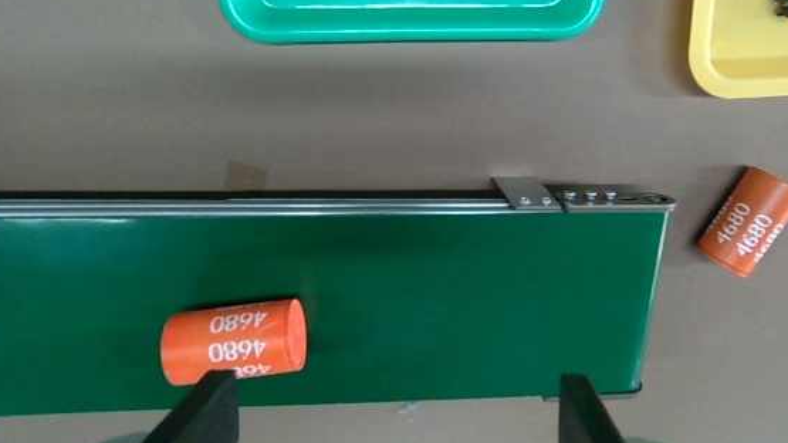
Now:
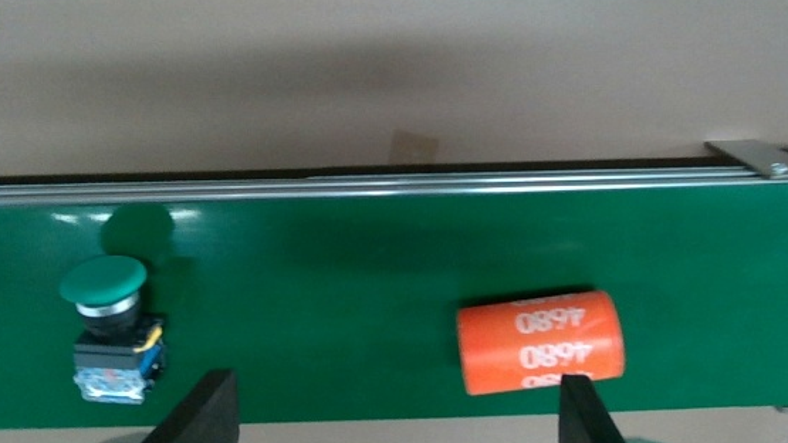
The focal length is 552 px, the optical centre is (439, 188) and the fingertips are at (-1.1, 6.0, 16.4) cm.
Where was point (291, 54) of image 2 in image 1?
[134, 94]
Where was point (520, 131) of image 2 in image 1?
[333, 165]
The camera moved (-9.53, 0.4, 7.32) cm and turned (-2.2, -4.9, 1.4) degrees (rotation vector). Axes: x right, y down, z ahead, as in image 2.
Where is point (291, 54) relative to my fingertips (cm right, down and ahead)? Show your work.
Same point in image 1: (134, 94)
Lens distortion: small
With the camera's turn undone = (134, 94) rotated by (2.2, 4.9, -1.4) degrees = (189, 83)
Disparity in x = 189 - 291 = -102 px
Pixels from centre = 189 - 439 = -250 px
Depth = (focal length × move right - pixels from centre × move ahead) / disparity = (552 × (-9.53) - (-250) × 7.32) / (-102) = (-5260.56 - (-1830)) / (-102) = -3430.56 / (-102) = 33.6 cm
Right of the camera = (x - centre x) × depth / focal length = (291 - 439) × 33.6 / 552 = -9.0 cm
Down from the camera = (y - centre y) × depth / focal length = (54 - 188) × 33.6 / 552 = -8.2 cm
From the fingertips = (right, down, depth) - fingertips = (-9.0, -8.2, 33.6) - (-1.1, 6.0, 16.4) = (-7.9, -14.2, 17.2) cm
Between the fingers? no
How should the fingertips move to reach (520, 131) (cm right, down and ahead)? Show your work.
Same point in image 1: (333, 165)
Lens distortion: small
With the camera's turn undone = (333, 165) rotated by (2.2, 4.9, -1.4) degrees = (380, 146)
Disparity in x = 380 - 520 = -140 px
Pixels from centre = 380 - 439 = -59 px
Depth = (focal length × move right - pixels from centre × move ahead) / disparity = (552 × (-9.53) - (-59) × 7.32) / (-140) = (-5260.56 - (-431.88)) / (-140) = -4828.68 / (-140) = 34.5 cm
Right of the camera = (x - centre x) × depth / focal length = (520 - 439) × 34.5 / 552 = 5.1 cm
Down from the camera = (y - centre y) × depth / focal length = (131 - 188) × 34.5 / 552 = -3.6 cm
From the fingertips = (right, down, depth) - fingertips = (5.1, -3.6, 34.5) - (-1.1, 6.0, 16.4) = (6.2, -9.6, 18.1) cm
Between the fingers? no
